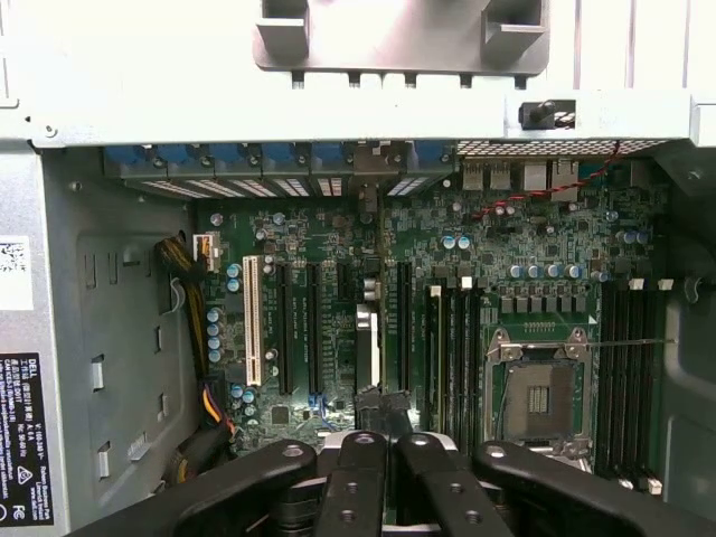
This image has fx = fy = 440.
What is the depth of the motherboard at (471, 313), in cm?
30.6
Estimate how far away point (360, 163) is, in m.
0.187
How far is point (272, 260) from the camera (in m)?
0.290
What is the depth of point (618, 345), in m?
0.304
